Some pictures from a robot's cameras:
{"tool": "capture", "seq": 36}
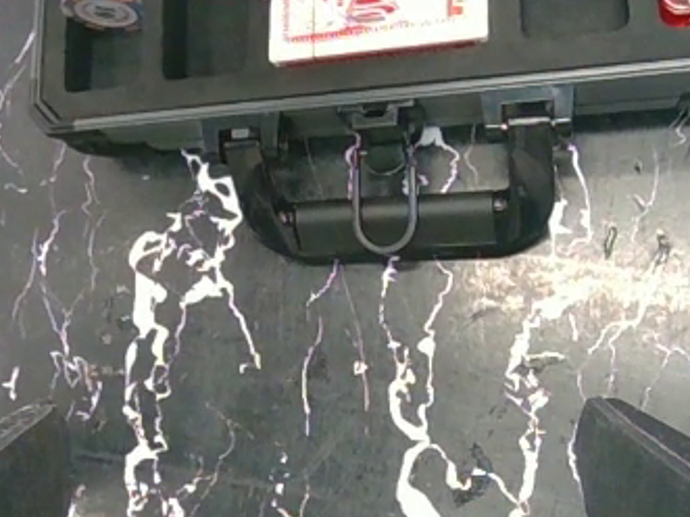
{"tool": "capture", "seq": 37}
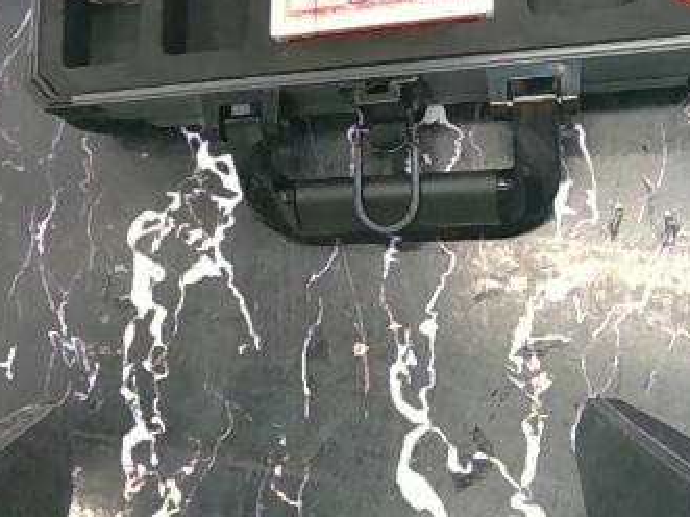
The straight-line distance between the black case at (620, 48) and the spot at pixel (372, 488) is 206 mm.
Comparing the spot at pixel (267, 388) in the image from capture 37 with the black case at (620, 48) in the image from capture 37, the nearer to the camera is the black case at (620, 48) in the image from capture 37.
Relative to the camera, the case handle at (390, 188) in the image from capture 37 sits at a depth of 386 mm.
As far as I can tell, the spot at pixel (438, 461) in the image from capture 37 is 385 mm from the camera.
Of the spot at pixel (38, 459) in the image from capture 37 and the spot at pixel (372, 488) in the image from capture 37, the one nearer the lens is the spot at pixel (38, 459) in the image from capture 37.
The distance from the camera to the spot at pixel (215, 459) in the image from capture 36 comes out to 420 mm.
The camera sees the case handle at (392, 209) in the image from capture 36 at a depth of 392 mm.
